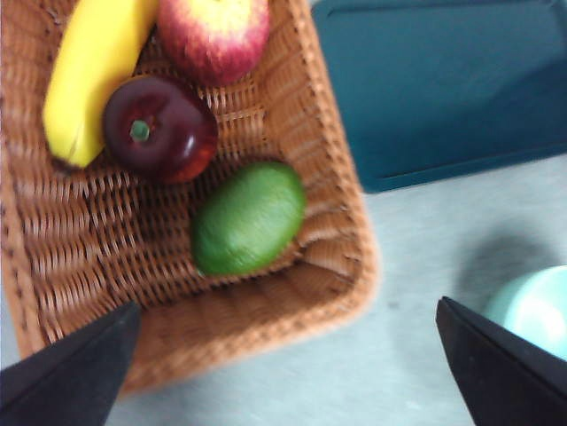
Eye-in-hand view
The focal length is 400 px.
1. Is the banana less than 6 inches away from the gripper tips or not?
No.
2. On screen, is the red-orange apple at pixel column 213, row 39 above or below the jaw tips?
Above.
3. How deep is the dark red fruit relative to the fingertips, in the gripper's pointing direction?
~4.7 inches.
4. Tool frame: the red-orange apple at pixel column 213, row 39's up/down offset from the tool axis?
Up 3.3 inches.
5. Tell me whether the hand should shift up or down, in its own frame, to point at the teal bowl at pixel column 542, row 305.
Down.
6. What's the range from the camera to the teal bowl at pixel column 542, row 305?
~13.2 inches.
